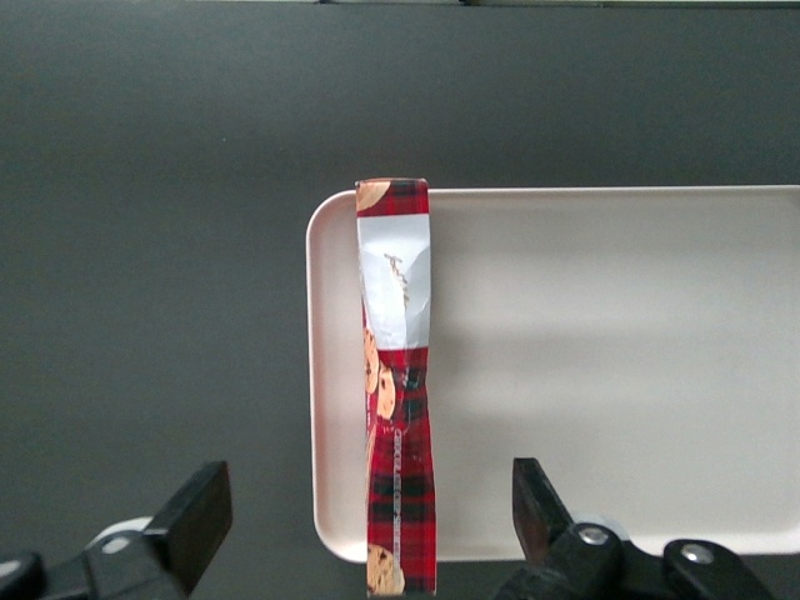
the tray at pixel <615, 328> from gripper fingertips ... 0.260 metres
